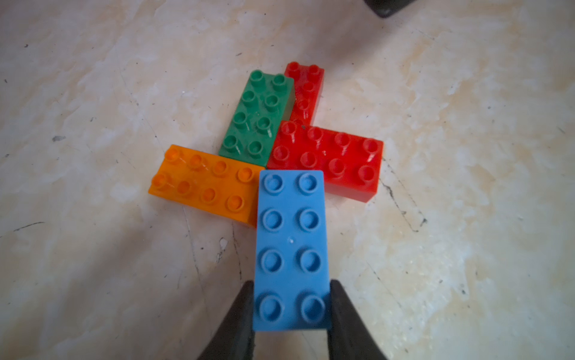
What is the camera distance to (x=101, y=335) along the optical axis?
129 mm

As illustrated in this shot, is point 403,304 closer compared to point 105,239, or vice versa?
point 403,304

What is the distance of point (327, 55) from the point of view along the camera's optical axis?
191 millimetres

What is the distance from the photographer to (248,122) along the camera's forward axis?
124 millimetres

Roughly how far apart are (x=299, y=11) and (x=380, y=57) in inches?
3.94

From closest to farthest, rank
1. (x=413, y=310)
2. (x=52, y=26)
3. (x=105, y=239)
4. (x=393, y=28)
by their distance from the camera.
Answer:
(x=413, y=310), (x=105, y=239), (x=393, y=28), (x=52, y=26)

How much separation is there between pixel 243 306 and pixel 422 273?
114 millimetres

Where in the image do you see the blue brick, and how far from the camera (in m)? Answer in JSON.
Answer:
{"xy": [290, 237], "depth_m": 0.086}

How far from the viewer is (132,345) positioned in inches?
4.94

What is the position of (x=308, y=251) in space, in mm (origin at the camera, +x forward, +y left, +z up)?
(83, -8, -28)

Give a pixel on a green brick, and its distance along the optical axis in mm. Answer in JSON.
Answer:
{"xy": [257, 118], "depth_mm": 126}

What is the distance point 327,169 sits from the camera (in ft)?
0.382

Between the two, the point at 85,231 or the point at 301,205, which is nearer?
the point at 301,205

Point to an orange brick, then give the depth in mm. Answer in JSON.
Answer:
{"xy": [202, 184], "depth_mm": 114}

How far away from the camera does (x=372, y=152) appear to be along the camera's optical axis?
11.5 centimetres

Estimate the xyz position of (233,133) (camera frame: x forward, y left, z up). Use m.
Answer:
(0.124, 0.034, 0.026)

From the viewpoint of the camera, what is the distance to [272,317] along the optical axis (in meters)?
0.077

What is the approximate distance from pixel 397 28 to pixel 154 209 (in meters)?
0.265

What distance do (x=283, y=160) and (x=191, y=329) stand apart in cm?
11.4

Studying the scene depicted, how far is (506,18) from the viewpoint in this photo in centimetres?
19.1
